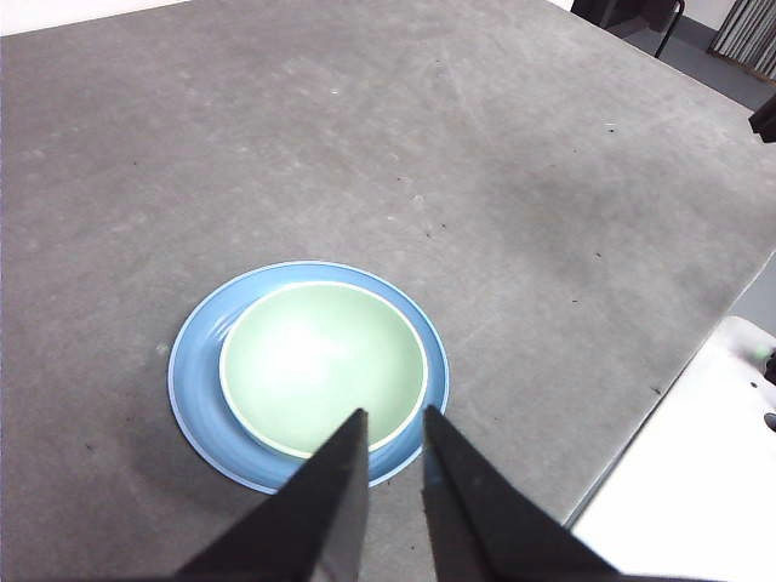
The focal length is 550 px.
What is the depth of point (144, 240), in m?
0.484
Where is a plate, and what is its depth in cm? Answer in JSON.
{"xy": [195, 365], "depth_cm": 40.1}
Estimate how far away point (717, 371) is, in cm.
49.8
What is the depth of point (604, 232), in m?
0.604
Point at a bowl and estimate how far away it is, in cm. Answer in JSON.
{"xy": [321, 365], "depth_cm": 42.0}
